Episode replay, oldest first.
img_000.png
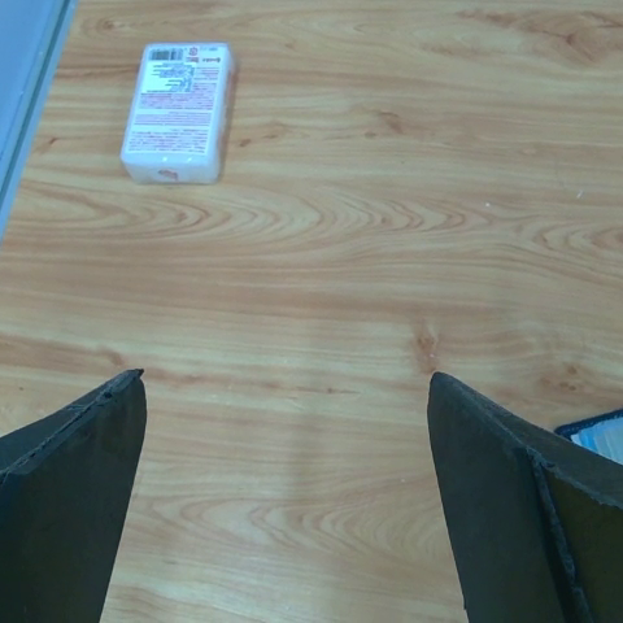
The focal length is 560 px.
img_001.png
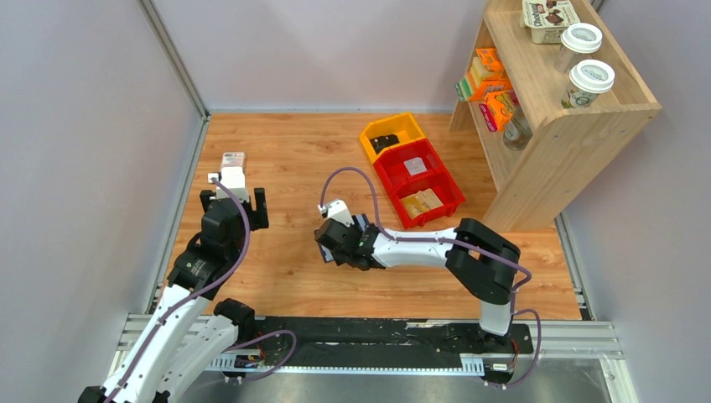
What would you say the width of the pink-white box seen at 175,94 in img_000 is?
7 centimeters.

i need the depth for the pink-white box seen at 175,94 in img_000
42 centimeters.

